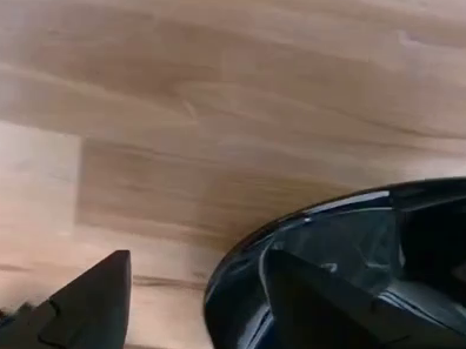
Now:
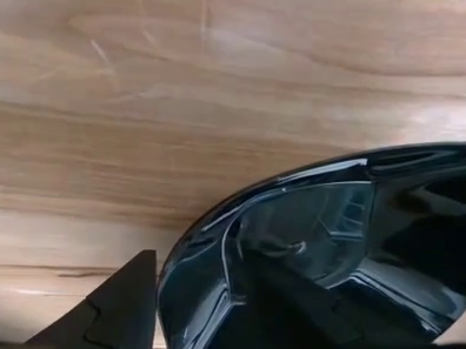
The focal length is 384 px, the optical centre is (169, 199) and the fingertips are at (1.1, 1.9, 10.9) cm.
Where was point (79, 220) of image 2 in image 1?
[153, 238]
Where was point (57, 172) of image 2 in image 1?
[142, 198]
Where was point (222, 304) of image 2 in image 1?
[268, 319]
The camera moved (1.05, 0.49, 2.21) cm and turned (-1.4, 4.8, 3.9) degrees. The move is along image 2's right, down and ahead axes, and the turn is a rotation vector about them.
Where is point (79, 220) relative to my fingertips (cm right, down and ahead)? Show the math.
Same point in image 1: (153, 238)
Lens distortion: small
Without the rotation = (153, 238) rotated by (1.4, -4.8, -3.9) degrees = (123, 231)
Shift in x = 123 − 79 = 44 px
Pixels from centre = 123 − 169 = -46 px
Depth = (focal length × move right − pixels from centre × move ahead) ÷ shift = (384 × 1.05 − (-46) × 2.21) ÷ 44 = (403.2 − (-101.66)) ÷ 44 = 504.86 ÷ 44 = 11.5 cm
Right of the camera = (x − centre x) × depth ÷ focal length = (79 − 169) × 11.5 ÷ 384 = -2.7 cm
Down from the camera = (y − centre y) × depth ÷ focal length = (220 − 199) × 11.5 ÷ 384 = 0.6 cm
From the fingertips = (right, down, depth) − fingertips = (-2.7, 0.6, 11.5) − (1.1, 1.9, 10.9) = (-3.8, -1.3, 0.6) cm
Between the fingers? maybe
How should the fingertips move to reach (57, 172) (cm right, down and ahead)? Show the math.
Same point in image 1: (142, 198)
Lens distortion: small
Without the rotation = (142, 198) rotated by (1.4, -4.8, -3.9) degrees = (109, 192)
Shift in x = 109 − 57 = 52 px
Pixels from centre = 109 − 169 = -60 px
Depth = (focal length × move right − pixels from centre × move ahead) ÷ shift = (384 × 1.05 − (-60) × 2.21) ÷ 52 = (403.2 − (-132.6)) ÷ 52 = 535.8 ÷ 52 = 10.3 cm
Right of the camera = (x − centre x) × depth ÷ focal length = (57 − 169) × 10.3 ÷ 384 = -3.0 cm
Down from the camera = (y − centre y) × depth ÷ focal length = (172 − 199) × 10.3 ÷ 384 = -0.7 cm
From the fingertips = (right, down, depth) − fingertips = (-3.0, -0.7, 10.3) − (1.1, 1.9, 10.9) = (-4.1, -2.6, -0.6) cm
Between the fingers? no
